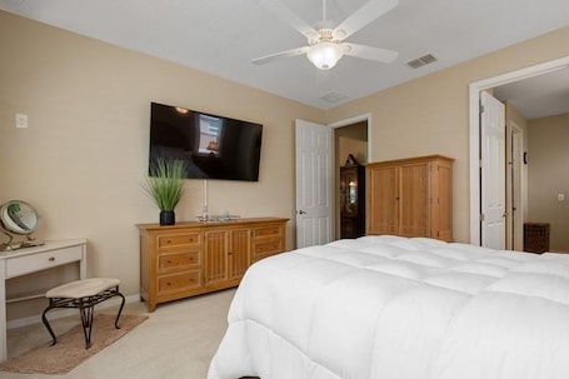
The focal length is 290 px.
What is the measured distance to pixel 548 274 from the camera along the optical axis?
1078 millimetres

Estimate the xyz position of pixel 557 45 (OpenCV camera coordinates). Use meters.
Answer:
(2.57, -1.34, 2.66)

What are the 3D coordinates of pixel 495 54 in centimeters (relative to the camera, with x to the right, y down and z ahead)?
(229, -145, 308)

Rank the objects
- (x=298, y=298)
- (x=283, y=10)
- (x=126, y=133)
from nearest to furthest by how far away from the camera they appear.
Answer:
(x=298, y=298), (x=283, y=10), (x=126, y=133)

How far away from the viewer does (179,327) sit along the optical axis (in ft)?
8.09

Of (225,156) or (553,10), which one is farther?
(225,156)

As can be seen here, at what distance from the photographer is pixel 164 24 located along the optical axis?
111 inches

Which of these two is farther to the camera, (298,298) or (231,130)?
(231,130)

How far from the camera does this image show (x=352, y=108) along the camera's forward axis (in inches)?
184

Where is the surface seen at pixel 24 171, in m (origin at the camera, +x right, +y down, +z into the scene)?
(-2.28, -0.14, 2.68)

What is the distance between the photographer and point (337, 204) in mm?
5217

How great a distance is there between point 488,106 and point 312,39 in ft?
8.09

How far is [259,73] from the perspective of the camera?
12.4 ft

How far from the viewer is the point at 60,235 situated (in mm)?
2799

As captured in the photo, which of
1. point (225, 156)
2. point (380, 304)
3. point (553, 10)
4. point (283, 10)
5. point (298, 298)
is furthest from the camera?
point (225, 156)

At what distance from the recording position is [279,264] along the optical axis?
1.56 meters

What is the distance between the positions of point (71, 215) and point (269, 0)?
8.57 ft

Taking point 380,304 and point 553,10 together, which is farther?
point 553,10

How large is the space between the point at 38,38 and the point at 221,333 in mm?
3104

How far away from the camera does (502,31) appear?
2.74m

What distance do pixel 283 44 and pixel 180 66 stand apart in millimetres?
1344

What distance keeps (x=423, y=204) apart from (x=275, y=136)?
2341mm

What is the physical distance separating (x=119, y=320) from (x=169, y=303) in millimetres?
508
